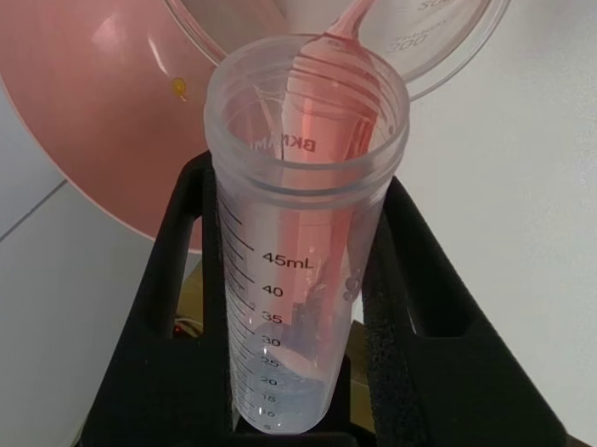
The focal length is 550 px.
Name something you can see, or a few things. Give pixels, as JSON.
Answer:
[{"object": "red tube", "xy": [295, 231]}]

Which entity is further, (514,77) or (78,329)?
(78,329)

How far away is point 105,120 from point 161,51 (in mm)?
48

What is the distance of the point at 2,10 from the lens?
21.4 centimetres

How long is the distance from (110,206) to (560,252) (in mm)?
219

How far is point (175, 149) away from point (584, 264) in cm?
20.7

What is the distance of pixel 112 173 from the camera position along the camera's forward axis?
281mm

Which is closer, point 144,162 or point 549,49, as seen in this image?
point 549,49

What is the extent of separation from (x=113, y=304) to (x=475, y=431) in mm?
614

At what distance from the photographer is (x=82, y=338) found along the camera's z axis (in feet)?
1.93

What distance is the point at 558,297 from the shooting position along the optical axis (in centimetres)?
28.9

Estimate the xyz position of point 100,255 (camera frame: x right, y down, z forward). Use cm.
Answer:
(-20.2, 3.3, 54.4)

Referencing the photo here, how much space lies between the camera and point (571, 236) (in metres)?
0.26

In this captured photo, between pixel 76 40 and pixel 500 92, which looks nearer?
pixel 500 92

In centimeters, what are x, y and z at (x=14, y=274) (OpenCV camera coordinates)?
(-22.9, 4.1, 42.2)

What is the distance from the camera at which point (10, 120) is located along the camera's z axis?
0.34 m

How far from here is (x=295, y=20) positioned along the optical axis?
0.793 feet

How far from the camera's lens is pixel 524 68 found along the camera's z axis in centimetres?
21.3
